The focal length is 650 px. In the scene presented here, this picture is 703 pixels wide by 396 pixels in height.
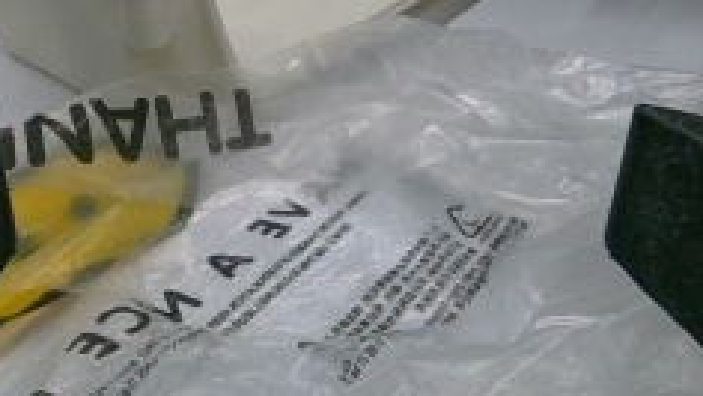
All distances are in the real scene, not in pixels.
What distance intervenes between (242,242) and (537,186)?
0.387ft

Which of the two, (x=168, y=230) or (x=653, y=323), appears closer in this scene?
(x=653, y=323)

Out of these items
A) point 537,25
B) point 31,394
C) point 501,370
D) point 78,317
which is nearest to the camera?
point 501,370

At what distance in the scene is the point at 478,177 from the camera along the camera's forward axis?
0.884ft

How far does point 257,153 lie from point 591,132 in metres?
0.14

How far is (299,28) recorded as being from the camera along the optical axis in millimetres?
378

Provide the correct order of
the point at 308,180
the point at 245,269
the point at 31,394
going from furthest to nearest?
the point at 308,180 > the point at 245,269 > the point at 31,394

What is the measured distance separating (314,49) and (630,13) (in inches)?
9.16

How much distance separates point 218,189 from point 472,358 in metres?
0.14

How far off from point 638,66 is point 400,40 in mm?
104

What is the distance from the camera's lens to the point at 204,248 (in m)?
0.24

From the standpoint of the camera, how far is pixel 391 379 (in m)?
0.16

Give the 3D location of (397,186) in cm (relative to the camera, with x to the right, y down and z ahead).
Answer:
(1.8, -0.5, 26.6)

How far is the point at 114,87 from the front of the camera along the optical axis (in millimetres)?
243

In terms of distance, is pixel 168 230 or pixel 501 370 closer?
pixel 501 370

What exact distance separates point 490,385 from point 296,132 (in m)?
0.15

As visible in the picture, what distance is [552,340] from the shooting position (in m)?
0.15

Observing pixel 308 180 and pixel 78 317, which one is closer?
pixel 78 317

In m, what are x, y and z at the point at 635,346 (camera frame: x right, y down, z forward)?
(0.060, 0.032, 0.151)

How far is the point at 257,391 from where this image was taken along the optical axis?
0.19 meters

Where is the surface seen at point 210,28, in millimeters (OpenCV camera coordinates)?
(-58, -69, 255)

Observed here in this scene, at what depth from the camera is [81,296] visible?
0.21 m

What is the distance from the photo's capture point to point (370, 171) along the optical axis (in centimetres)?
27.1
